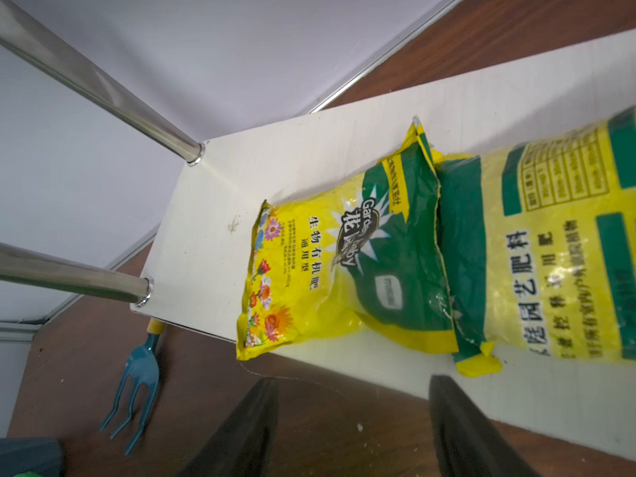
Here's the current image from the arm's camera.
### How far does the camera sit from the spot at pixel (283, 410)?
0.234 metres.

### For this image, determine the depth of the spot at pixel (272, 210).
0.202 metres.

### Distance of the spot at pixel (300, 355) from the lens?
0.171 metres.

